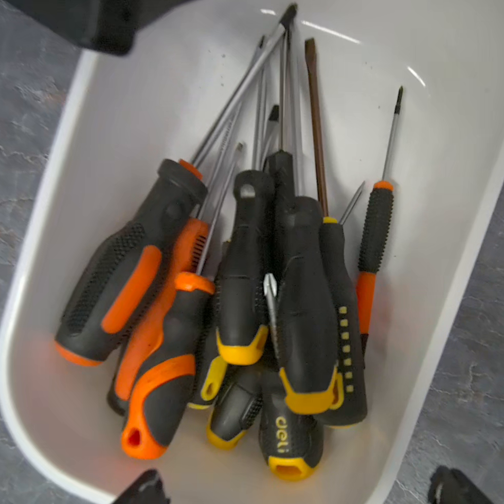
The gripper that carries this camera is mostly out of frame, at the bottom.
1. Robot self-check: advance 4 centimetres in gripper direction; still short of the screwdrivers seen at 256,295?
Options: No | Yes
Yes
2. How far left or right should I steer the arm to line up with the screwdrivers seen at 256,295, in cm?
1.9 centimetres left
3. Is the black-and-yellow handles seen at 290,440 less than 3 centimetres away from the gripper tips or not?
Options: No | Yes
No
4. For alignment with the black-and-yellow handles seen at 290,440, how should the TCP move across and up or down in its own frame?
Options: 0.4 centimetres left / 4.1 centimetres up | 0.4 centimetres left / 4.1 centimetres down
0.4 centimetres left / 4.1 centimetres down
